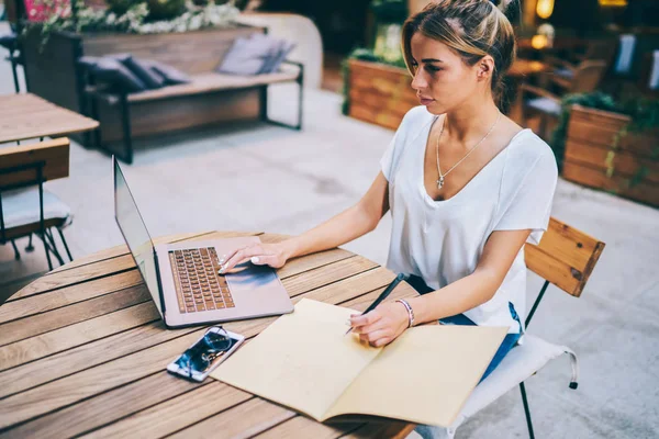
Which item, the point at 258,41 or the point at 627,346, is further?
the point at 258,41

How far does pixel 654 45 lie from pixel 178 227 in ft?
22.3

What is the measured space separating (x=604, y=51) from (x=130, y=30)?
531 centimetres

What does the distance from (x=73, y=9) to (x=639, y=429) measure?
5053mm

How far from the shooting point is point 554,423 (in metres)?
2.09

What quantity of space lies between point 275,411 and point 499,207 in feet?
2.54

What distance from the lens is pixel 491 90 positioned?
5.09ft

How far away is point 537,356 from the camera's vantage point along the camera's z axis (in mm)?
1601

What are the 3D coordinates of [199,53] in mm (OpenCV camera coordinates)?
(-1221, -1561, 5523)

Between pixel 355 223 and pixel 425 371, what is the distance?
27.5 inches

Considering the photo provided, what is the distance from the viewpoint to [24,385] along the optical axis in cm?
105

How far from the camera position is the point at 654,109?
4.00 metres

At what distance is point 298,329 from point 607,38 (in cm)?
837

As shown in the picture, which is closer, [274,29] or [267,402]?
[267,402]

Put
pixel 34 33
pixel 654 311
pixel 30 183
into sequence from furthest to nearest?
pixel 34 33 → pixel 654 311 → pixel 30 183

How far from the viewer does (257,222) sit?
3.67 meters

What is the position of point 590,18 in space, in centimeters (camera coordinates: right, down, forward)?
(427, -330, 963)

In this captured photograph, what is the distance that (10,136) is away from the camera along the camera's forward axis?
2.69m

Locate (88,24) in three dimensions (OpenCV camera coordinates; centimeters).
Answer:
(-203, -164, 495)

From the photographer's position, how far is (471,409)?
1.41 m

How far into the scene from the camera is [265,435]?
37.6 inches

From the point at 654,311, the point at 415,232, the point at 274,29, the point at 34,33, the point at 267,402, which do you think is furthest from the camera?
the point at 274,29

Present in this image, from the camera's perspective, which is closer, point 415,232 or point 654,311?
point 415,232
